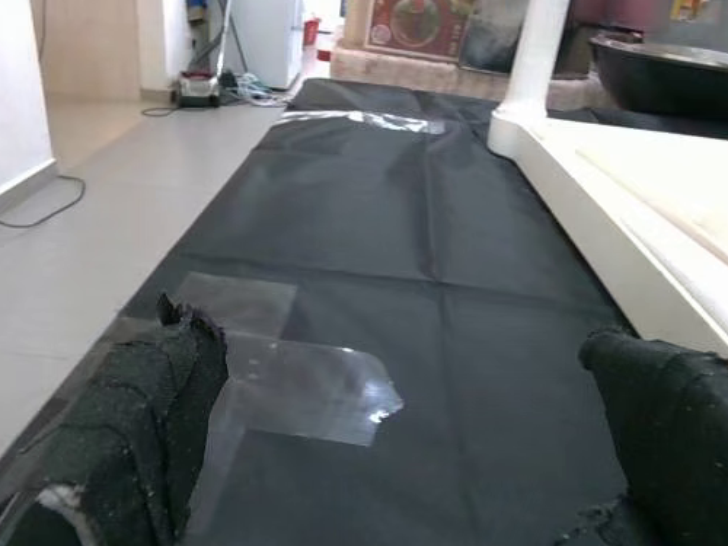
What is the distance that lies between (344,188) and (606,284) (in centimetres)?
18.3

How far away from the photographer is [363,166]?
0.46 meters

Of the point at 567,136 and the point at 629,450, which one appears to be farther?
the point at 567,136

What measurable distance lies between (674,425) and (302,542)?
119 millimetres

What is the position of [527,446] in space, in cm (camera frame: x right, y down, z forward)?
(5.8, 6.1, 20.8)

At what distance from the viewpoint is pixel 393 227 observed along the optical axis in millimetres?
363

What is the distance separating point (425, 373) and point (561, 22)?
1.357 feet

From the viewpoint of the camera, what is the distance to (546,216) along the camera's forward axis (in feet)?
1.38

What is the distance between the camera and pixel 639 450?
8.6cm

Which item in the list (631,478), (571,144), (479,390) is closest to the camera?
(631,478)

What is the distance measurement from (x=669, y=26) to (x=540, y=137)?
52.0cm

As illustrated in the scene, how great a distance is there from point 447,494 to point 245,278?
14.7 centimetres

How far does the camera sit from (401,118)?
2.002ft

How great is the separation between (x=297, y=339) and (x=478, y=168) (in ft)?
0.97

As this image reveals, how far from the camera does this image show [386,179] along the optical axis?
436 millimetres

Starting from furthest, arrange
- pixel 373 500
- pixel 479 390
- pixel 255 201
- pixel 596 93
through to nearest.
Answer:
pixel 596 93 > pixel 255 201 > pixel 479 390 > pixel 373 500

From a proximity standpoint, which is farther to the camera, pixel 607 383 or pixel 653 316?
pixel 653 316

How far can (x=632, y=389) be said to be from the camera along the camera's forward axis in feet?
0.29

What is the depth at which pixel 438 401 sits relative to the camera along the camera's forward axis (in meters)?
0.23

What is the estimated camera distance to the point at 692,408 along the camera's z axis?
2.93 inches

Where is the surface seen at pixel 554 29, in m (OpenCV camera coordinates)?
(0.169, -0.216, 0.521)

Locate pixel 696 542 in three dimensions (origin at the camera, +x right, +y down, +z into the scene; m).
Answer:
(0.041, 0.033, 0.073)

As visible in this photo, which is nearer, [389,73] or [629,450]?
[629,450]
